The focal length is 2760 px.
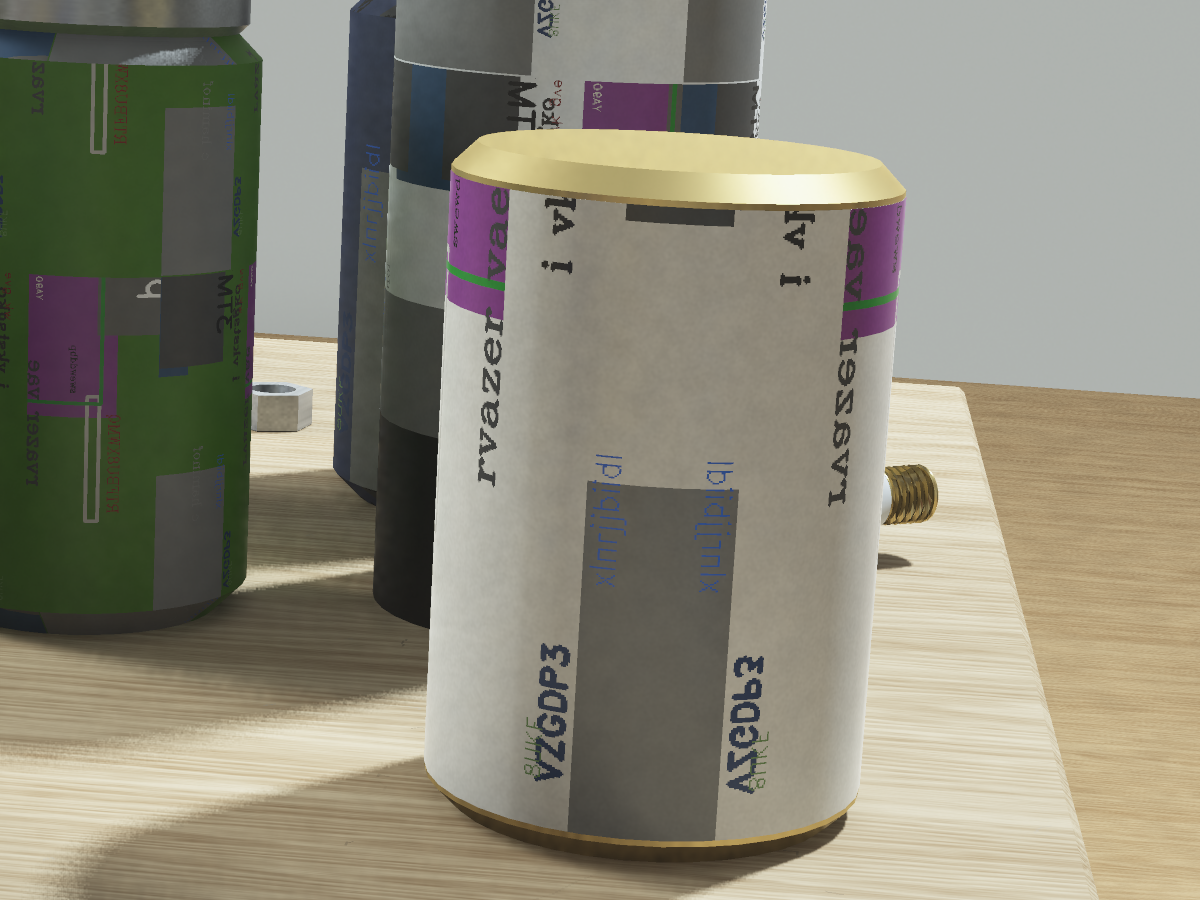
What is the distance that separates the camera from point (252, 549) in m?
0.62

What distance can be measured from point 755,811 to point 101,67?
0.19m

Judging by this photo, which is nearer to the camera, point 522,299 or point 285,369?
point 522,299

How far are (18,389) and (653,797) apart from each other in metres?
0.17

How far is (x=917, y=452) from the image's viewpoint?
30.49 inches

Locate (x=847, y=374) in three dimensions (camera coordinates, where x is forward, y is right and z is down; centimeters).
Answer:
(43.2, 3.9, -1.2)

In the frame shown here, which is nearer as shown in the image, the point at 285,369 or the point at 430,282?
the point at 430,282

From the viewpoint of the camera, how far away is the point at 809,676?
1.440 ft

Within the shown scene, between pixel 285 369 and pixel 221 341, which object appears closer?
pixel 221 341

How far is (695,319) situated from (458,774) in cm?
8.7

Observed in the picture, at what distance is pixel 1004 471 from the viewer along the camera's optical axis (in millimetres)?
4267

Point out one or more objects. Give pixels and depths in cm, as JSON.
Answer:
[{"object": "nut", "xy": [280, 407], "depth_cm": 75.0}]

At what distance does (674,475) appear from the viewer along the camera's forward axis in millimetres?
423

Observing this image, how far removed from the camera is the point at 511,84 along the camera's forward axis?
537 millimetres

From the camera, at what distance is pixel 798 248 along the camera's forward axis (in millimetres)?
420

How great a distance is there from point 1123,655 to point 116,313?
2.83 meters

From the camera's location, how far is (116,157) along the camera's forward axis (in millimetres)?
524

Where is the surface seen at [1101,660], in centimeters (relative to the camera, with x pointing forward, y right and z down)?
(323.1, 58.7, 24.6)
